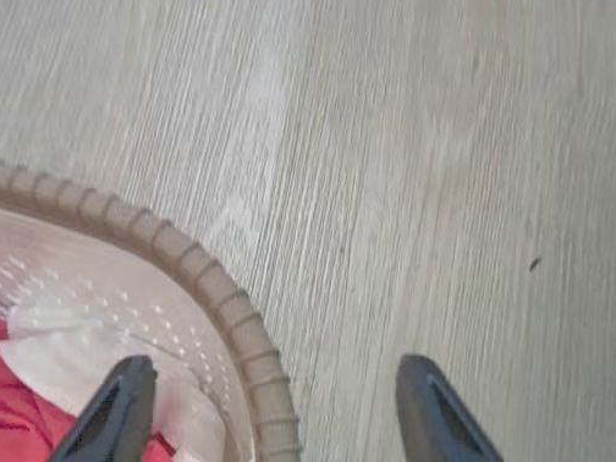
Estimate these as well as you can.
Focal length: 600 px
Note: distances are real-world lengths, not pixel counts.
Straight-line distance, the point at (460, 161) to the point at (312, 306): 11.8 cm.
The camera sees the point at (199, 50) at a depth of 38.2 cm.
Measured in 3D, the distance from the point at (199, 50) to the point at (311, 212) is 13.0 cm.
The depth at the point at (342, 267) is 32.9 cm.
Looking at the point at (363, 331) and the point at (28, 367), the one further back is the point at (363, 331).
The point at (342, 267) and the point at (363, 331) are 3.7 cm apart.
